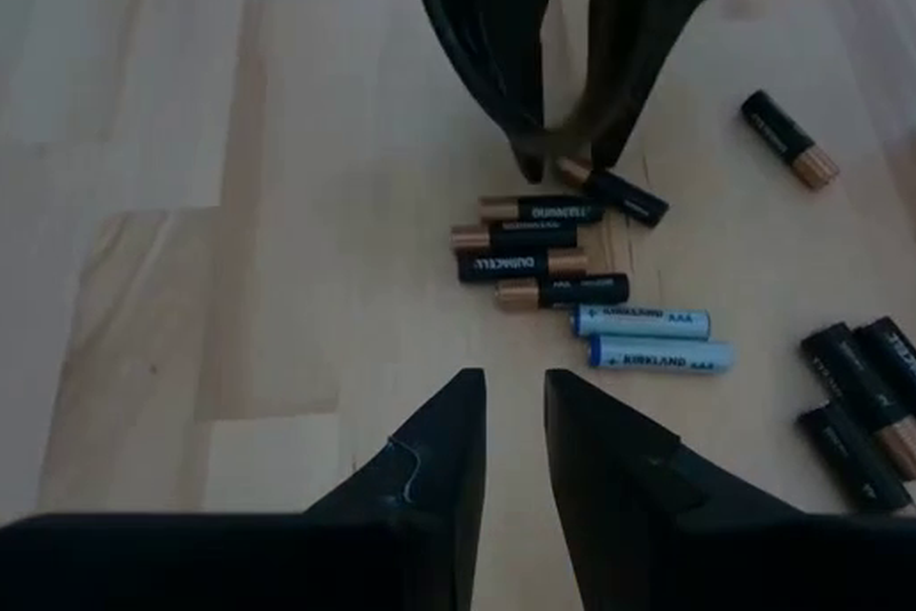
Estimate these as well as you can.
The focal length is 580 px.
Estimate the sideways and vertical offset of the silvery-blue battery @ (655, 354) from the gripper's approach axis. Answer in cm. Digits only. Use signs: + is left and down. [-5.2, 2.4]
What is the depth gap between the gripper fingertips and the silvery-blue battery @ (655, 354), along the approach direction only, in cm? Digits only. 6.6
